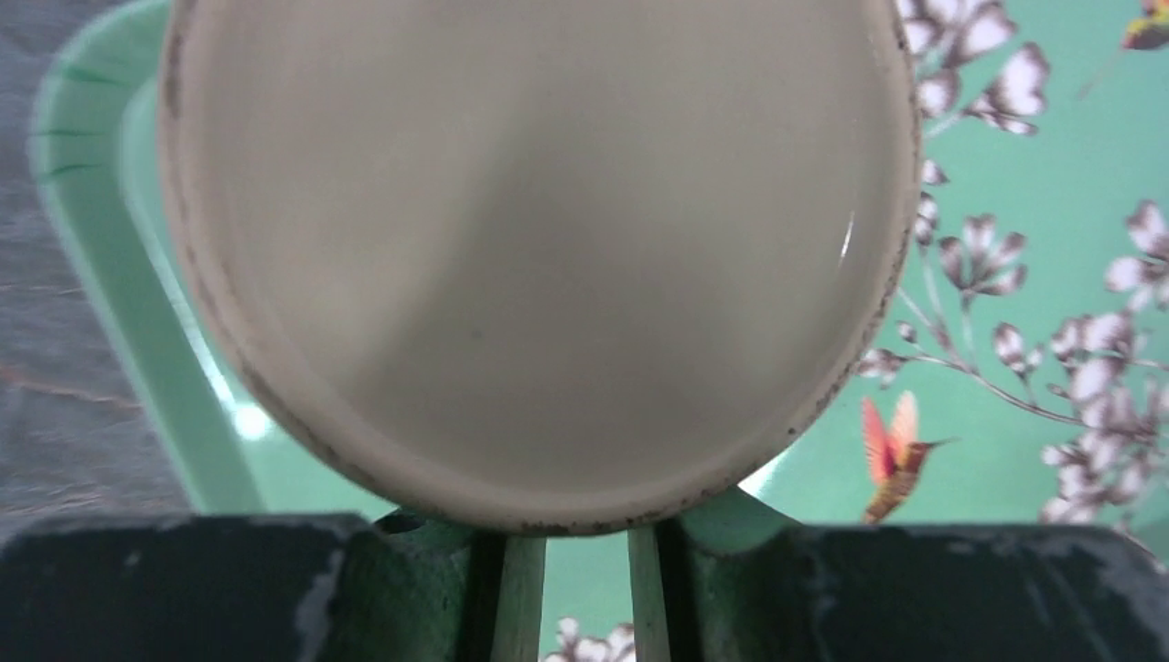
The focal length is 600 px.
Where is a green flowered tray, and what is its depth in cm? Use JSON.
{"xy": [1091, 138], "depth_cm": 23.4}
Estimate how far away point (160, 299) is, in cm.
17.0
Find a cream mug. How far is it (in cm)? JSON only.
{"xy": [538, 248], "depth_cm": 7.8}
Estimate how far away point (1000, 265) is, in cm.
23.6
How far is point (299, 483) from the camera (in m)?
0.192
